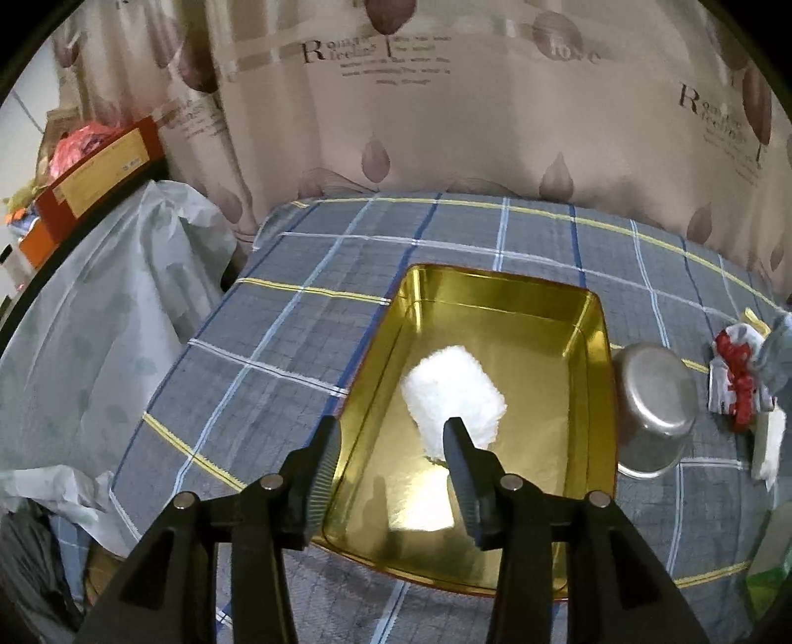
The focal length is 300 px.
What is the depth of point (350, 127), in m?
0.395
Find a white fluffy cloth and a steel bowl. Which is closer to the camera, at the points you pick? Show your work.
White fluffy cloth: at (449, 383), depth ~ 18.7 cm
Steel bowl: at (650, 390), depth ~ 16.4 cm
Depths: 16.4 < 18.7
Closer: steel bowl
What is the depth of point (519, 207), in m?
0.384
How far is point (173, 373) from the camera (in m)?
0.287
